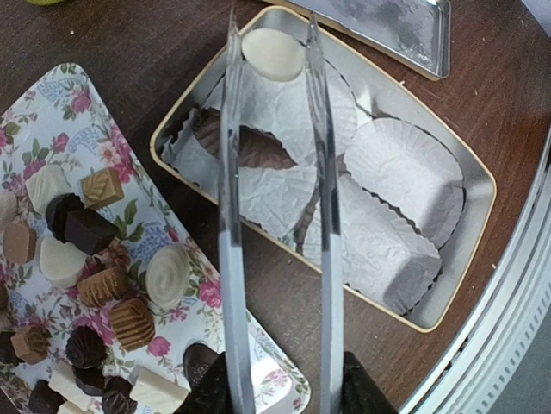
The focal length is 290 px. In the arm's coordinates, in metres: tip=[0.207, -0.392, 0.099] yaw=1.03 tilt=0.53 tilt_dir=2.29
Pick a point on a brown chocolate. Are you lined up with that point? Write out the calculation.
Brown chocolate: at (105, 287)
Spot straight below the gripper: (260, 307)
Error right in the image ~ -0.093 m
Error up in the image ~ 0.014 m
Image right, in the arm's axes = (cos(yaw), sin(yaw)) = (cos(1.03), sin(1.03)) = (0.515, 0.857)
Image up, in the arm's axes = (-sin(yaw), cos(yaw)) = (-0.857, 0.515)
Move = error right * image right + error up * image up = -0.093 * (0.515, 0.857) + 0.014 * (-0.857, 0.515) = (-0.060, -0.072) m
Goal = tip + move = (0.207, -0.392) + (-0.060, -0.072) = (0.147, -0.464) m
Length of the move = sqrt((-0.060)**2 + (-0.072)**2) = 0.094 m
Lined up (within 0.02 m)? 0.094 >= 0.02, so no
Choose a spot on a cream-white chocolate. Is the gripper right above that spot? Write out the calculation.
Cream-white chocolate: at (274, 53)
Spot straight below the gripper: (260, 307)
Error right in the image ~ -0.003 m
Error up in the image ~ 0.126 m
Image right, in the arm's axes = (cos(yaw), sin(yaw)) = (cos(1.03), sin(1.03)) = (0.515, 0.857)
Image up, in the arm's axes = (-sin(yaw), cos(yaw)) = (-0.857, 0.515)
Move = error right * image right + error up * image up = -0.003 * (0.515, 0.857) + 0.126 * (-0.857, 0.515) = (-0.110, 0.062) m
Goal = tip + move = (0.207, -0.392) + (-0.110, 0.062) = (0.097, -0.330) m
Length of the move = sqrt((-0.110)**2 + 0.062**2) = 0.126 m
Lined up (within 0.02 m)? 0.126 >= 0.02, so no
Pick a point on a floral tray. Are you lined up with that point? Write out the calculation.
Floral tray: at (52, 95)
Spot straight below the gripper: (260, 307)
Error right in the image ~ -0.159 m
Error up in the image ~ 0.142 m
Image right, in the arm's axes = (cos(yaw), sin(yaw)) = (cos(1.03), sin(1.03)) = (0.515, 0.857)
Image up, in the arm's axes = (-sin(yaw), cos(yaw)) = (-0.857, 0.515)
Move = error right * image right + error up * image up = -0.159 * (0.515, 0.857) + 0.142 * (-0.857, 0.515) = (-0.204, -0.063) m
Goal = tip + move = (0.207, -0.392) + (-0.204, -0.063) = (0.003, -0.455) m
Length of the move = sqrt((-0.204)**2 + (-0.063)**2) = 0.214 m
Lined up (within 0.02 m)? 0.214 >= 0.02, so no
